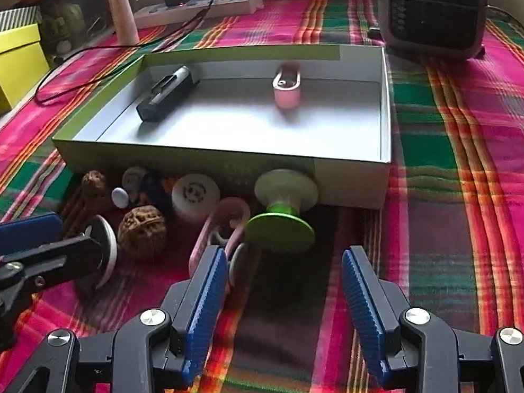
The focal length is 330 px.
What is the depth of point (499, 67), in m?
0.293
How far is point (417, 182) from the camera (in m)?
0.188
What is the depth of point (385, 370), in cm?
6.4
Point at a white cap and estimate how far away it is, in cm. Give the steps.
Pixel: (196, 195)
Edge pixels: (178, 216), (209, 178)
Size in the image = sqrt((209 - 178)**2 + (216 - 178)**2) = 49 px
True size ~ 2.7 cm
Distance from the camera = focal length * true size / size in the image = 330 * 2.7 / 49 = 18.2 cm
